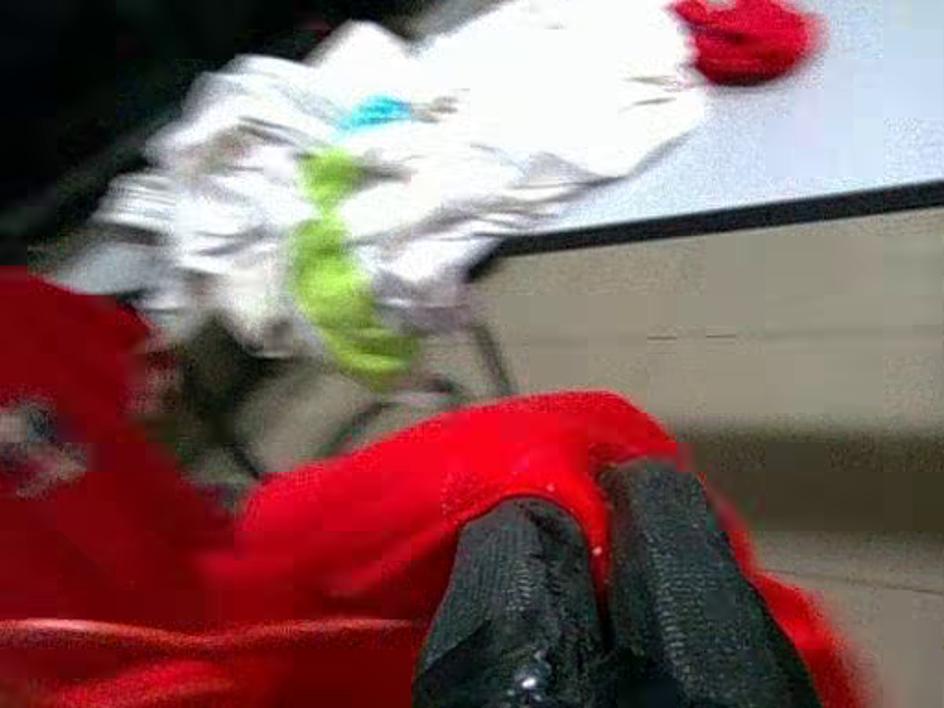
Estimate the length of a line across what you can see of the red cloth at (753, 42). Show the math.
Physical span ≈ 9.7 cm
Opposite edges: (694, 42), (815, 42)
Apparent span = 815 - 694 = 121 px
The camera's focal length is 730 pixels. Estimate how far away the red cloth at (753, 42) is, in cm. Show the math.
Distance = focal length × physical span / apparent span = 730 × 9.7 / 121 = 58.5 cm
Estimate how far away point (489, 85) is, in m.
0.588
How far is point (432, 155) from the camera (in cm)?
53.7
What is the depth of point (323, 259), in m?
0.565
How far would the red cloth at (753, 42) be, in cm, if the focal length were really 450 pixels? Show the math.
Distance = focal length × physical span / apparent span = 450 × 9.7 / 121 = 36.1 cm
